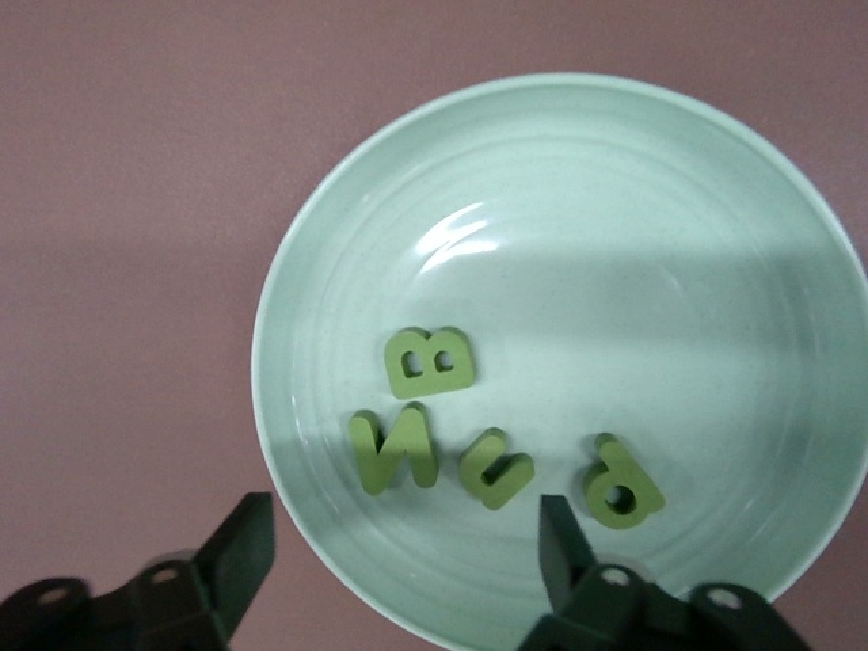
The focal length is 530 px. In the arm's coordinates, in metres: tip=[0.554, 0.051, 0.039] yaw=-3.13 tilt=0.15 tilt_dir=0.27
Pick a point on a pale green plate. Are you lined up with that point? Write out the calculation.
Pale green plate: at (653, 284)
Where the gripper would land: (424, 483)
Offset right in the image ~ 0.082 m
Offset up in the image ~ 0.073 m
Image right, in the arm's axes = (cos(yaw), sin(yaw)) = (cos(-3.13), sin(-3.13)) = (-1.000, -0.012)
Image up, in the arm's axes = (-sin(yaw), cos(yaw)) = (0.012, -1.000)
Move = offset right * image right + offset up * image up = 0.082 * (-1.000, -0.012) + 0.073 * (0.012, -1.000) = (-0.081, -0.074) m
Target = tip + move = (0.554, 0.051) + (-0.081, -0.074) = (0.473, -0.023) m
Length of the move = sqrt((-0.081)**2 + (-0.074)**2) = 0.110 m
Lined up (within 0.02 m)? 0.110 >= 0.02, so no
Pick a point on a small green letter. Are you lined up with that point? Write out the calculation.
Small green letter: at (426, 365)
Where the gripper would land: (424, 483)
Offset right in the image ~ 0.003 m
Offset up in the image ~ 0.046 m
Image right, in the arm's axes = (cos(yaw), sin(yaw)) = (cos(-3.13), sin(-3.13)) = (-1.000, -0.012)
Image up, in the arm's axes = (-sin(yaw), cos(yaw)) = (0.012, -1.000)
Move = offset right * image right + offset up * image up = 0.003 * (-1.000, -0.012) + 0.046 * (0.012, -1.000) = (-0.002, -0.046) m
Target = tip + move = (0.554, 0.051) + (-0.002, -0.046) = (0.552, 0.005) m
Length of the move = sqrt((-0.002)**2 + (-0.046)**2) = 0.046 m
Lined up (within 0.02 m)? 0.046 >= 0.02, so no
